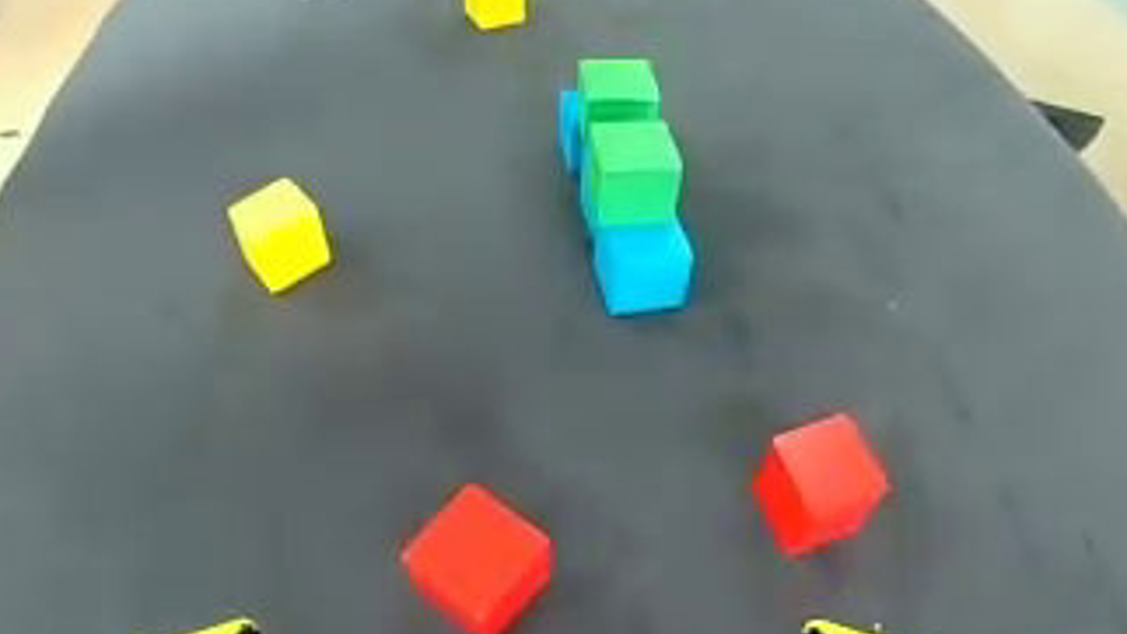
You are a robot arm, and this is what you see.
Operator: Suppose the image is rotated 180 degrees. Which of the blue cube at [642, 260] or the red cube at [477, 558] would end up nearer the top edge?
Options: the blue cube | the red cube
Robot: the red cube
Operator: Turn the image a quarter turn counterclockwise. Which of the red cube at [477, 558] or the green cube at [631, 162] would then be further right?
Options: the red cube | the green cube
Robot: the red cube
